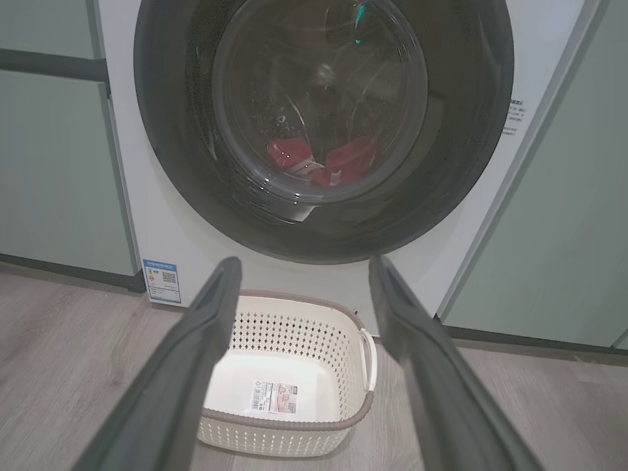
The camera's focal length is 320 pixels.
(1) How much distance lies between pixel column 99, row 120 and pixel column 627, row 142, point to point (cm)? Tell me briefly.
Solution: Straight line: 84.3 cm.
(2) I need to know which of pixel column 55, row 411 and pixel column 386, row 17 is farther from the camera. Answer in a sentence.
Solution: That would be pixel column 55, row 411.
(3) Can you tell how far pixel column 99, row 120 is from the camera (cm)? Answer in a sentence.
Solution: It's roughly 52.6 cm from the lens.
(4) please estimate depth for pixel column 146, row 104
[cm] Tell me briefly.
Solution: Approximately 45.4 cm.
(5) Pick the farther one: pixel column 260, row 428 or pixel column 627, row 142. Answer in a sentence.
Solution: I think pixel column 627, row 142.
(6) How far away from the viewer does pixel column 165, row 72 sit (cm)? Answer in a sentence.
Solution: The depth is 43.5 cm.
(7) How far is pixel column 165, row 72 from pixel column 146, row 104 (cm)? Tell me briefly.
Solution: Roughly 5.4 cm in a straight line.
